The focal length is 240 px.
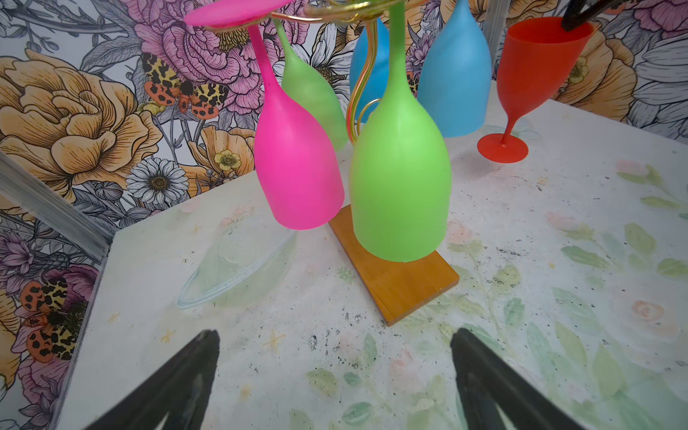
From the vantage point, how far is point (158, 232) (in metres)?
0.566

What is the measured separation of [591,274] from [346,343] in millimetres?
345

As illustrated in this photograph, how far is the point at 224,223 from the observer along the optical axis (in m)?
0.539

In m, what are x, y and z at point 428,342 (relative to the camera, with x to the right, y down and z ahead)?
(0.122, 0.165, 0.315)

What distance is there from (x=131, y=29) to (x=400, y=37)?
1.800 feet

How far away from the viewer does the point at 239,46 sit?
513 mm

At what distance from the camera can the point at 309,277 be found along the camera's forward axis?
41.1cm

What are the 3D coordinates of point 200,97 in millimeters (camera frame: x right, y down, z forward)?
(-297, -227, 535)

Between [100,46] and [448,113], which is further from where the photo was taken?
[100,46]

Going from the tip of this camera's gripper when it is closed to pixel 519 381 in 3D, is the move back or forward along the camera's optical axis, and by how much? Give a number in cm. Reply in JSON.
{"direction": "back", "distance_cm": 2.5}

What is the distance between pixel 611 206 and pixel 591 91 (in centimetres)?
37.9

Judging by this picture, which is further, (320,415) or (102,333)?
(102,333)

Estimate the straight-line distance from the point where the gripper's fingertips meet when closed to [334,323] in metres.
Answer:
0.281

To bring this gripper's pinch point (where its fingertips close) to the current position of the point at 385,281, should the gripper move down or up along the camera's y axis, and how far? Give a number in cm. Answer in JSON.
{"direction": "down", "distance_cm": 5.1}

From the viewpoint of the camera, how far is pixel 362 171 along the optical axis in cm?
16.7

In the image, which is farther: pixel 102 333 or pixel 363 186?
pixel 102 333

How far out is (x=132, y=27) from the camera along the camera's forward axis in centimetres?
43.3

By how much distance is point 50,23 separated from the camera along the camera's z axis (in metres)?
0.393

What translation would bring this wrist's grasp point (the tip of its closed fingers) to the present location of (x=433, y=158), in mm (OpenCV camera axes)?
(62, -79, 58)

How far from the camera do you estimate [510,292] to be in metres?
0.334

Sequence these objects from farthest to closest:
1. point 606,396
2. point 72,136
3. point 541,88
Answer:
1. point 72,136
2. point 541,88
3. point 606,396

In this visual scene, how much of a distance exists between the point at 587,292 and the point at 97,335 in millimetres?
756

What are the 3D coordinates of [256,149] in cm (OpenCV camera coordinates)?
(-7.1, -4.9, 21.9)

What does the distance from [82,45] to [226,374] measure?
56.8cm

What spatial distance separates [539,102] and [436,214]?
0.967 feet

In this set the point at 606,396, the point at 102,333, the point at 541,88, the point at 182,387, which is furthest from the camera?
the point at 102,333

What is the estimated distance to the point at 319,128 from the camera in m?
0.212
